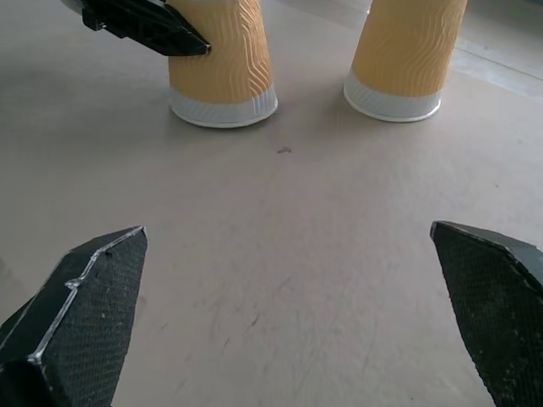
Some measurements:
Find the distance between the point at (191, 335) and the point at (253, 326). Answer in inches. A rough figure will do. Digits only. 1
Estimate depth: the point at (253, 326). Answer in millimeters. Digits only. 174
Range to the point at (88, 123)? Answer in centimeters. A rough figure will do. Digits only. 26
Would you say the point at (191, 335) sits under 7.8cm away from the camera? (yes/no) no
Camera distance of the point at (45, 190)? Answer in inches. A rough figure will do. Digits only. 9
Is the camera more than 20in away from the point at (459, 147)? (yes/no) no
